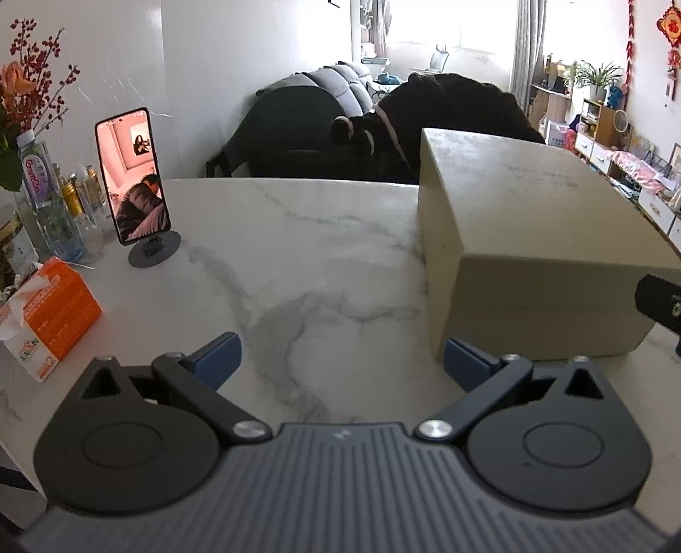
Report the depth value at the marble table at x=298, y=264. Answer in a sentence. The range from the camera to the marble table at x=298, y=264 is 37.1 cm.
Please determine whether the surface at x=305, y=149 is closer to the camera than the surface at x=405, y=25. Yes
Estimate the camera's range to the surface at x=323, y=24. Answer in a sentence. In camera coordinates, the surface at x=323, y=24 has a depth of 204.9 cm.
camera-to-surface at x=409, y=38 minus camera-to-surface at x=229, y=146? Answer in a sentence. The extra depth of the surface at x=409, y=38 over the surface at x=229, y=146 is 269.7 cm.
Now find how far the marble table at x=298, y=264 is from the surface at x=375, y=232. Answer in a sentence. The distance from the surface at x=375, y=232 to the marble table at x=298, y=264 is 11.5 cm.
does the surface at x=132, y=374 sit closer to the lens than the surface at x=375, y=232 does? Yes
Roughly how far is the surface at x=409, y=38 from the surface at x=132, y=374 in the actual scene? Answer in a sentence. The 3D distance between the surface at x=409, y=38 and the surface at x=132, y=374 comes to 506.1 cm.
